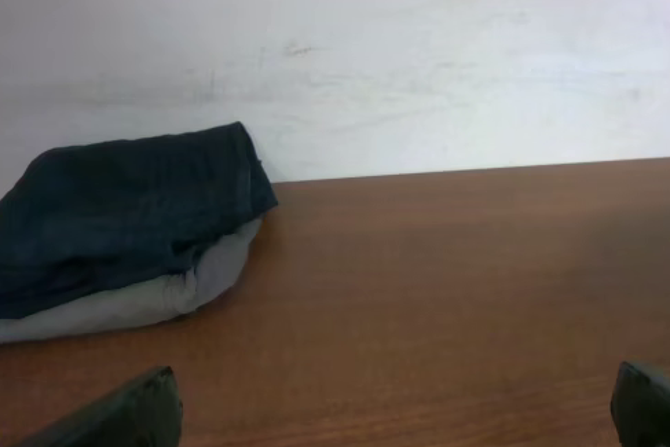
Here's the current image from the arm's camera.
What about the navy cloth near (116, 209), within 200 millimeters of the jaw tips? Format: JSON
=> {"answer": false}
